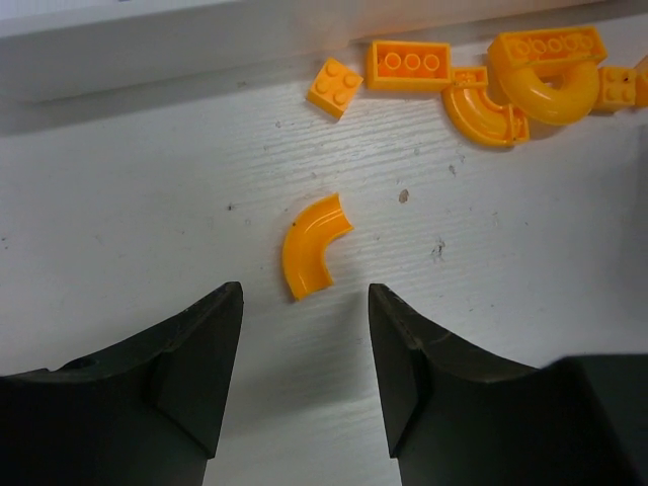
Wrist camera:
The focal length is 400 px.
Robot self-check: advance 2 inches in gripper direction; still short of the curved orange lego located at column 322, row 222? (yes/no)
No
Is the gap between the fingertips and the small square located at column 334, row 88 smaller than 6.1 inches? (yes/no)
Yes
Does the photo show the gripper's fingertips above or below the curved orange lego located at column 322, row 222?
Below
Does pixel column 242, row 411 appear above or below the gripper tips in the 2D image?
Below
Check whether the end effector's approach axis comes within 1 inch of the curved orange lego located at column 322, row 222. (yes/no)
Yes
